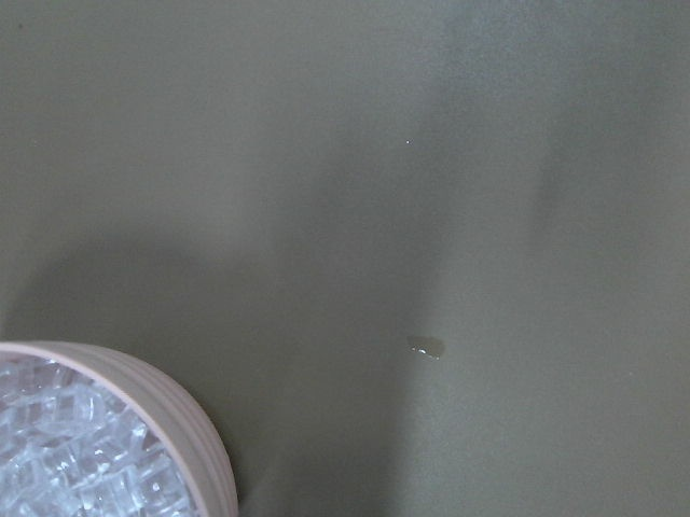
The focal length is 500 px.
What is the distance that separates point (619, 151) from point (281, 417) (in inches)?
9.55

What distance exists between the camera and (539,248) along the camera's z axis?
0.274m

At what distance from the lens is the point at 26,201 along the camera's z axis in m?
0.324

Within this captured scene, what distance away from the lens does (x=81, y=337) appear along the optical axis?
32.2cm

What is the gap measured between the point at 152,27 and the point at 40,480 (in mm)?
263

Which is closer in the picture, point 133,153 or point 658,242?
point 658,242

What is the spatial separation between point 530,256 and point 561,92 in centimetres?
9.0

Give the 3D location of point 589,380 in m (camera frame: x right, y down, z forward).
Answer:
(0.133, 0.068, 0.273)

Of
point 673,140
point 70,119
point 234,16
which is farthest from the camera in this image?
point 70,119

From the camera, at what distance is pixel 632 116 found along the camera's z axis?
0.263 m

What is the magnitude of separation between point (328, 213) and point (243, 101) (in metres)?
0.085

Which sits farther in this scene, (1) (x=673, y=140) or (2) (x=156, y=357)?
(2) (x=156, y=357)

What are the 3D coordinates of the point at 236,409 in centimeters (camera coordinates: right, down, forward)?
(-6.7, 9.4, 30.7)

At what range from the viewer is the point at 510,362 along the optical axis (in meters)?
0.279

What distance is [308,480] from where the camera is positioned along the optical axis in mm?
301

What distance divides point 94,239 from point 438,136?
0.223 meters

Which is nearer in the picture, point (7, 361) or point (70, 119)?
point (7, 361)

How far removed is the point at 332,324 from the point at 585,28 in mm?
213

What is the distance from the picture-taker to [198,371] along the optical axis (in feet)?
1.016

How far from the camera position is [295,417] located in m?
0.301

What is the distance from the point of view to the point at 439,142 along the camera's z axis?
280 millimetres

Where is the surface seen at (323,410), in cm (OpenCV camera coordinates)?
(-1.3, 9.2, 29.8)

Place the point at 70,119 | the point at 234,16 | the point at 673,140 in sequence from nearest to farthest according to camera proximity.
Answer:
the point at 673,140 < the point at 234,16 < the point at 70,119
